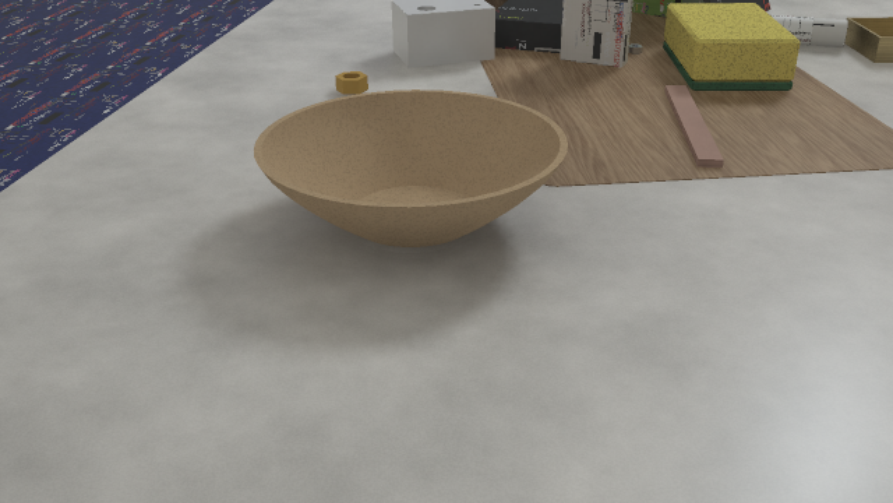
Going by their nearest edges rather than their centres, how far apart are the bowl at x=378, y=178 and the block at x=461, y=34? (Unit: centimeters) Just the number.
17.3
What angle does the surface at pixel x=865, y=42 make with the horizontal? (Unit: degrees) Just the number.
90
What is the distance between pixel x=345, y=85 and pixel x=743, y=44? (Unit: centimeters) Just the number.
26.7
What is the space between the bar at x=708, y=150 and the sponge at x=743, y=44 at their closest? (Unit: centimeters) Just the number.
0.6
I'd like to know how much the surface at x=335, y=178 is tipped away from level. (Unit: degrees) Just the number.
39
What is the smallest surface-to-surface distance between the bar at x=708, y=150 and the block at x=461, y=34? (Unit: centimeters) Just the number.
13.7
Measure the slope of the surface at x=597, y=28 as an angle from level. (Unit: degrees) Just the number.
90
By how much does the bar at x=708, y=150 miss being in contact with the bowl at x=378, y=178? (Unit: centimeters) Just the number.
9.9
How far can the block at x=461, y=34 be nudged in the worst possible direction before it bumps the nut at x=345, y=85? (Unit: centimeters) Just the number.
5.0
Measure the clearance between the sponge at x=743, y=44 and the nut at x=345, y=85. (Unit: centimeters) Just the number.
22.1
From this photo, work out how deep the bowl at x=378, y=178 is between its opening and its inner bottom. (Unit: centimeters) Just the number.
3.9
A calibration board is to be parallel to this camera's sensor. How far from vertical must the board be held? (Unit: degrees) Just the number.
29
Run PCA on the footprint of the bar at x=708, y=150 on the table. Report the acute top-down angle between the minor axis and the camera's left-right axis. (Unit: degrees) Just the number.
4
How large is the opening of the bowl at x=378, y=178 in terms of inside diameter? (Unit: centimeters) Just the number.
14.1
